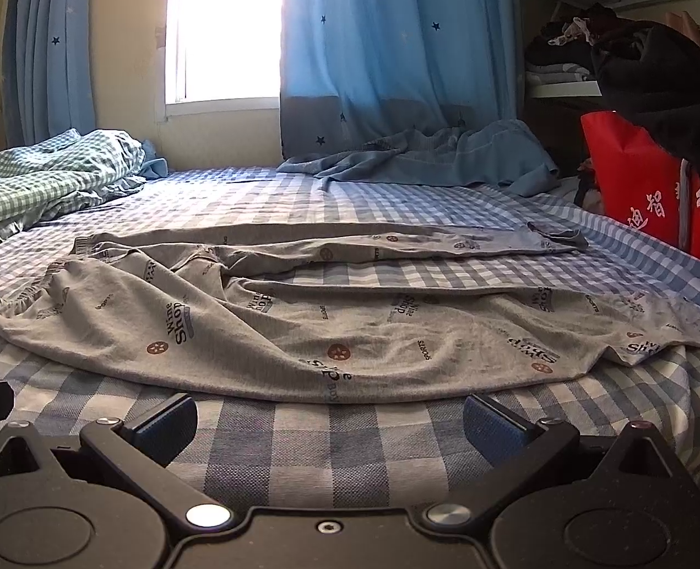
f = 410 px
Work out whether the spot at <582, 14> or the spot at <262, 477> is the more distant one. Answer in JSON.
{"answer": "spot at <582, 14>"}
what is distance of the spot at <147, 187> to the camera
[metres] Answer in JSON.
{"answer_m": 1.156}
Checking: how far is the spot at <385, 202> from my camera right now (metres)? Answer in JSON.
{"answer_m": 0.896}
How far is it from the spot at <385, 202> over to the spot at <204, 9> (metres)? Answer in JSON.
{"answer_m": 1.254}
